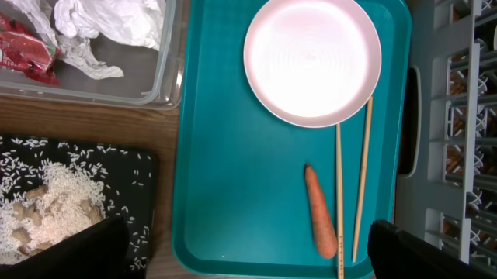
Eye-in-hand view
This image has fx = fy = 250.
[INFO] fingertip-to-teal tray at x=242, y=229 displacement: Left 0.9 cm, down 19.4 cm, forward 18.9 cm.
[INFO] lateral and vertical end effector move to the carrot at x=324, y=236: Right 10.1 cm, down 19.0 cm.
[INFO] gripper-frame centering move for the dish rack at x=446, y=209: Right 22.9 cm, down 12.9 cm.
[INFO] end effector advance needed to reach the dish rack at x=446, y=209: 15.5 cm.
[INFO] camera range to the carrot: 33.4 cm.
